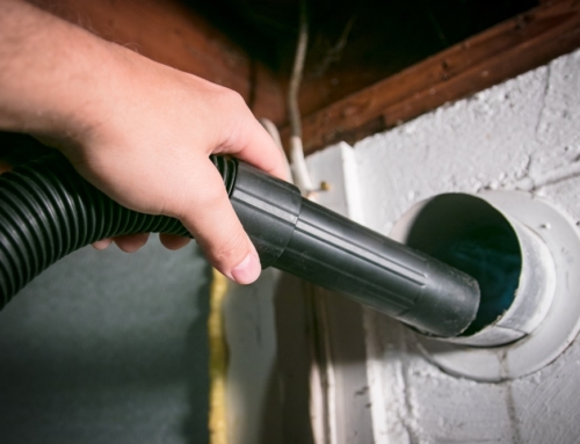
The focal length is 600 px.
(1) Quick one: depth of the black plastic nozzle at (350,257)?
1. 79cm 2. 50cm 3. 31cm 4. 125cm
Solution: 3. 31cm
